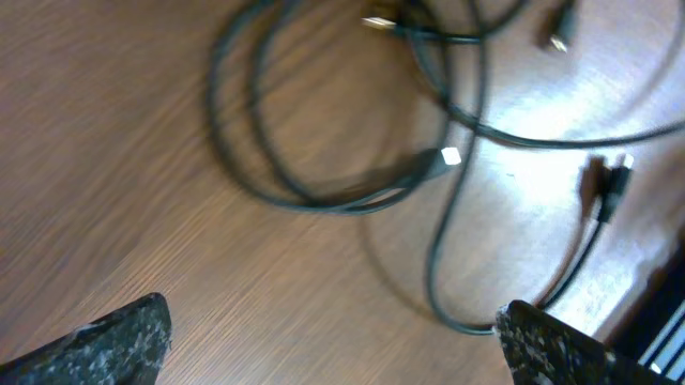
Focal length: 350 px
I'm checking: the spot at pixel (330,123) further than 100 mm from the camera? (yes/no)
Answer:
Yes
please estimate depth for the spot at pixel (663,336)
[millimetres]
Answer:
276 mm
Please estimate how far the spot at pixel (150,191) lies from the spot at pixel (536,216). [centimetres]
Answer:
25.5 cm
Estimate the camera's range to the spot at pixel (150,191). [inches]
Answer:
7.3 in
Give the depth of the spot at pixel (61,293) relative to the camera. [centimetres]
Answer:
18.0 cm
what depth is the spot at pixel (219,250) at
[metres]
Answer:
0.198 m
